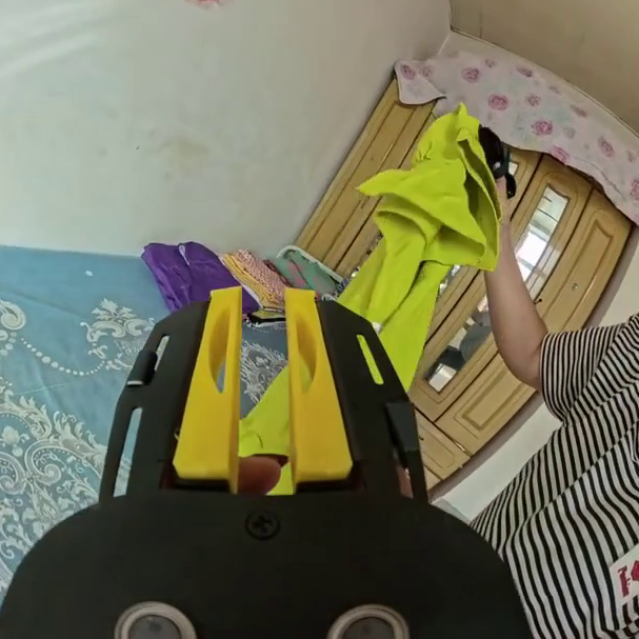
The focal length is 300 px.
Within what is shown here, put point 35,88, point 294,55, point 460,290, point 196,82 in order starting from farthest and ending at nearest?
point 460,290 → point 294,55 → point 196,82 → point 35,88

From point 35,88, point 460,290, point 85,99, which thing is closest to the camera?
point 35,88

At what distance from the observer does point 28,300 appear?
58.8 centimetres

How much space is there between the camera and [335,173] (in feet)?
6.35

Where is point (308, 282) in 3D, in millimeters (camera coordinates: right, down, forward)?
(-56, -201, 1609)

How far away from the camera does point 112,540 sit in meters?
0.04

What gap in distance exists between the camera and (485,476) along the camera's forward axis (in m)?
1.81

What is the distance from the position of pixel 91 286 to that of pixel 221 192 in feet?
2.59

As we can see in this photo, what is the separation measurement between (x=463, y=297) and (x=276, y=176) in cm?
135.9

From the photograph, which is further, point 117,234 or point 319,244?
point 319,244

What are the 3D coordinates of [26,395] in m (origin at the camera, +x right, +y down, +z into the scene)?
(-0.625, 0.182, 0.424)

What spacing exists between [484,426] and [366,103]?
233.7 centimetres

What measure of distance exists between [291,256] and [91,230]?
107.0 centimetres

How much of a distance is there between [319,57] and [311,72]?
0.10 m

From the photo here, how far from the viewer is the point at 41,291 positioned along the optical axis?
2.120ft

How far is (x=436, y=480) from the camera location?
83.34 inches

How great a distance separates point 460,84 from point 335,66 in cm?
77.9

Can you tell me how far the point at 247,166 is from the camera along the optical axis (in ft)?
4.40

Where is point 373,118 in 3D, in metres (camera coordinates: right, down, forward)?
(0.414, -1.331, 1.716)

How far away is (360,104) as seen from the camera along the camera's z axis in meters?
1.61

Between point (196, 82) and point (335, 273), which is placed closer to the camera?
point (196, 82)

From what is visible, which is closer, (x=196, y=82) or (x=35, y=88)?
(x=35, y=88)

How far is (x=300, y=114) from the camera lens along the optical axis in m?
1.35
